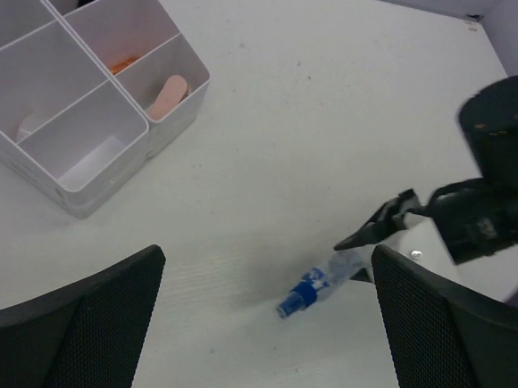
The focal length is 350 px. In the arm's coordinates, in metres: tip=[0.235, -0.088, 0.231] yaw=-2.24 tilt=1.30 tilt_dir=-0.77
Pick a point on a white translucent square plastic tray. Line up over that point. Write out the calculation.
White translucent square plastic tray: pixel (91, 136)
Spot straight below the gripper: (186, 327)
Gap right in the image: about -0.116 m
Gap up in the image: about 0.166 m
Image right, in the arm's axes = (cos(yaw), sin(yaw)) = (cos(-2.24), sin(-2.24)) = (-0.620, -0.784)
Image up, in the arm's axes = (-sin(yaw), cos(yaw)) = (0.784, -0.620)
Move = gap right * image right + gap up * image up = -0.116 * (-0.620, -0.784) + 0.166 * (0.784, -0.620) = (0.202, -0.012) m
New position = tip + move = (0.235, -0.088) + (0.202, -0.012) = (0.437, -0.100) m
Distance to move = sqrt(0.202^2 + (-0.012)^2) = 0.202 m
Lined up already (within 0.02 m)? 0.202 >= 0.02, so no
